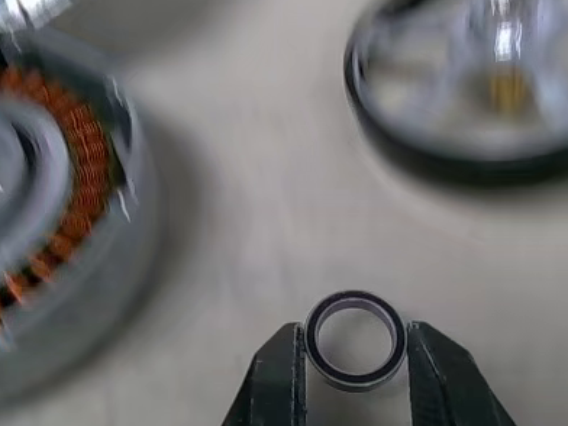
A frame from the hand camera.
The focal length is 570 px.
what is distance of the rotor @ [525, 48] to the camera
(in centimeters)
12.7 centimeters.
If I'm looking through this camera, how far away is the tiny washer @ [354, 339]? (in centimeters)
I'd estimate 11.2 centimeters.
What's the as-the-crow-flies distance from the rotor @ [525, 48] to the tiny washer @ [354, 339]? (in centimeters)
~7.4 centimeters
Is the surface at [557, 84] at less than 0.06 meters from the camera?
no
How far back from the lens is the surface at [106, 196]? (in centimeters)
Looks like 12.2 centimeters.
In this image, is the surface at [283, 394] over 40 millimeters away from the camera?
yes
